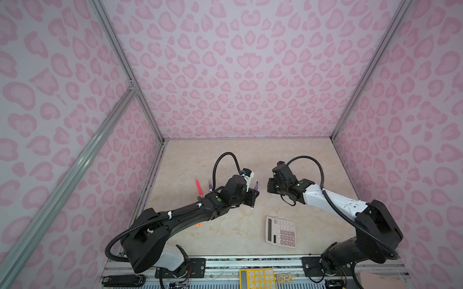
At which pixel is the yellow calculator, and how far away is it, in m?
(258, 277), 0.715 m
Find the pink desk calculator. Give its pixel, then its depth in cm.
(280, 232), 82.3 cm
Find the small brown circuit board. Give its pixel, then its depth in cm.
(281, 277), 71.5 cm
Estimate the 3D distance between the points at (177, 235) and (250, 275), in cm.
36.5
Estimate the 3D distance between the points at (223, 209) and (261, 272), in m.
0.345
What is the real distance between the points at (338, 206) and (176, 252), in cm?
53.3
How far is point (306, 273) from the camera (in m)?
0.733
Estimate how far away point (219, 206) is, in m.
0.589
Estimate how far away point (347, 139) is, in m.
1.132
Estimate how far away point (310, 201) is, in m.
0.600
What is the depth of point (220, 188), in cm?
66.2
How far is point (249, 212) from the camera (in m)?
0.904
